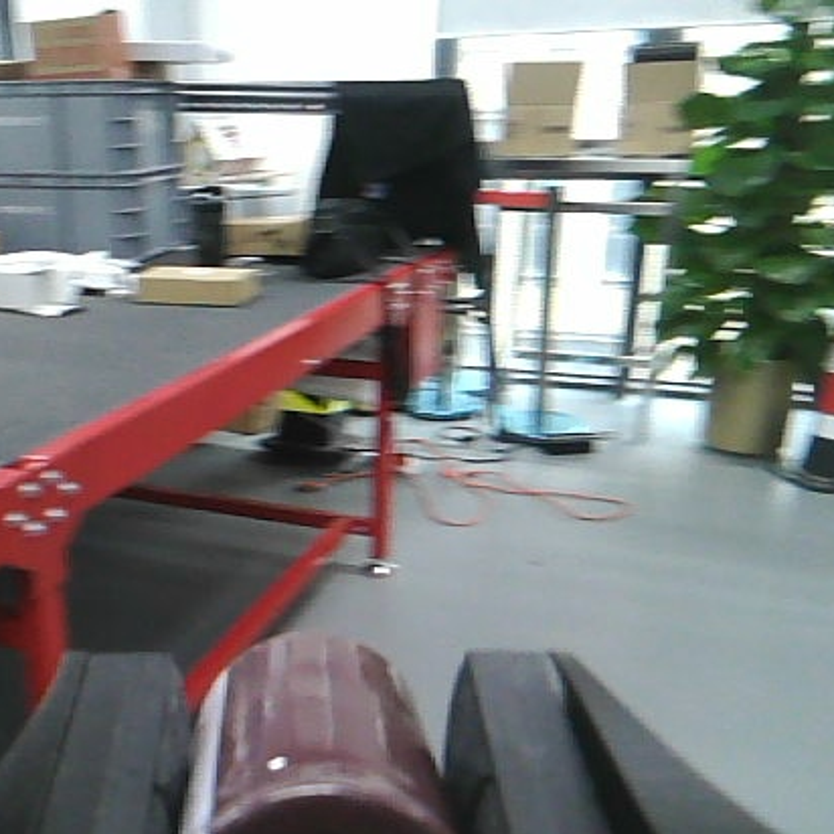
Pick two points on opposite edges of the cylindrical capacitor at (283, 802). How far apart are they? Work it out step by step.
Real size: about 2.4 cm
Opposite edges: (187, 802), (446, 802)
Size in the image = 446 - 187 = 259 px
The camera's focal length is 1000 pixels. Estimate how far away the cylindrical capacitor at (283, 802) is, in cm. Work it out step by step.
Distance from the camera = focal length * real size / size in the image = 1000 * 2.4 / 259 = 9.3 cm
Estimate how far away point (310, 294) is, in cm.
211.8
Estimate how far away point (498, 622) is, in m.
2.283
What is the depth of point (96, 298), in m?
2.109
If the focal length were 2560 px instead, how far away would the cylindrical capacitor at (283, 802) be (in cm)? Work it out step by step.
Distance from the camera = focal length * real size / size in the image = 2560 * 2.4 / 259 = 23.7 cm
